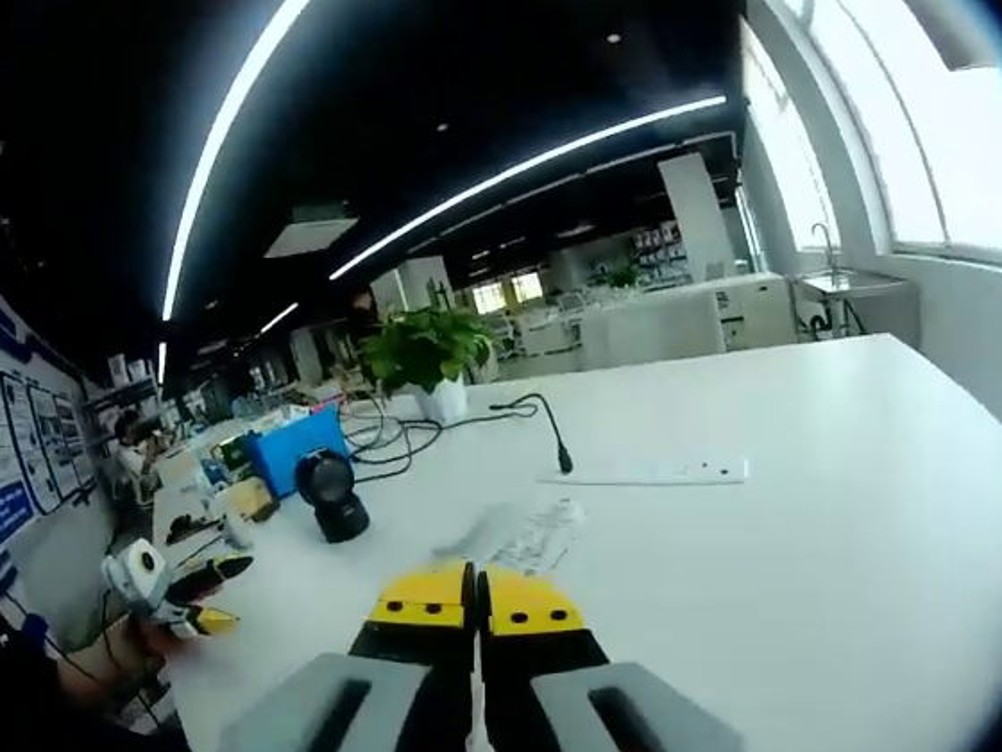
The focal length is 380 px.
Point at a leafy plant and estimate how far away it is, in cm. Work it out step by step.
Location: (423, 346)
Opposite edges: (362, 350), (489, 350)
Apparent span = 489 − 362 = 127 px
Physical span ≈ 33.1 cm
Distance from the camera = focal length × physical span / apparent span = 380 × 33.1 / 127 = 99.0 cm
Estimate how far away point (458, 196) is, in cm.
407.9
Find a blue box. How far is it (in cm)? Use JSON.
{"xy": [276, 452], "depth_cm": 72.7}
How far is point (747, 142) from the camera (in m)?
3.14
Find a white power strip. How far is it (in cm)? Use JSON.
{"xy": [673, 471], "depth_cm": 44.3}
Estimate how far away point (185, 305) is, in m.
4.09
